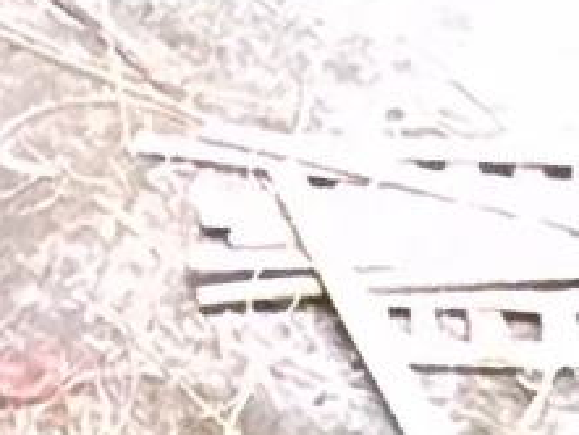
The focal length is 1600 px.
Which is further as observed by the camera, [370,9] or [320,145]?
[370,9]

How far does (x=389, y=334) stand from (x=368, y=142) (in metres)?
0.199

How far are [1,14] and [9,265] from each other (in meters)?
0.296

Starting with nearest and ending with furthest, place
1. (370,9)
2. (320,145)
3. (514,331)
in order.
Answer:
(514,331) → (320,145) → (370,9)

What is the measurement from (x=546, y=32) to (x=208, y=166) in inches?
12.95

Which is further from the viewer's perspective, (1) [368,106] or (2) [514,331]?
(1) [368,106]

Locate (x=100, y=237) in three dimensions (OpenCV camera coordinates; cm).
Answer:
(-13.9, 1.4, 117.2)

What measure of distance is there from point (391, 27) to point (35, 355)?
0.460 metres

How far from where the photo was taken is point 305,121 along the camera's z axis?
4.173 ft

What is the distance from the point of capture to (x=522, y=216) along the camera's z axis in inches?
48.06

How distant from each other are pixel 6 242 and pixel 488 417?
1.216ft

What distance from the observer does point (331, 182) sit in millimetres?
1225

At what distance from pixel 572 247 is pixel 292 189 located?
210 millimetres

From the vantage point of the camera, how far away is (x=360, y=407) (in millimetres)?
1079

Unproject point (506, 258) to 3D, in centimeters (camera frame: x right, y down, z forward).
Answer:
(15.7, 3.0, 118.5)

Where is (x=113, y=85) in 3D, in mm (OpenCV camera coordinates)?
(-142, -107, 1291)

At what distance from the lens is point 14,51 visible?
1.323 metres

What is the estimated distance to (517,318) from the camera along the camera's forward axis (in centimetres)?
114.3

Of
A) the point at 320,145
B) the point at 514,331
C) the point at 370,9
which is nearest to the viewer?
the point at 514,331

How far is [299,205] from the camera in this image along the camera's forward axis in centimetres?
120.1

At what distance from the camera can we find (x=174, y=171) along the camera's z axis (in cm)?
122.9

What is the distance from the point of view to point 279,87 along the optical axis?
130.5 cm
